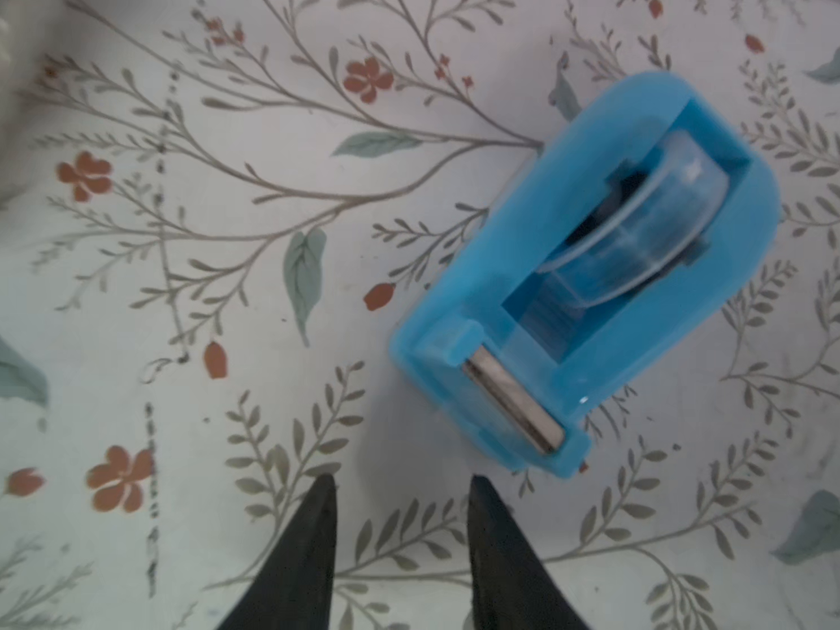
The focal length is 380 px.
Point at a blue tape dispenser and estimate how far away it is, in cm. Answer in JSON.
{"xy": [630, 233], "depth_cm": 7.7}
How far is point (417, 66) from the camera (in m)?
0.131
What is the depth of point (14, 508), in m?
0.099
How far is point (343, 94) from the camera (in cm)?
12.6
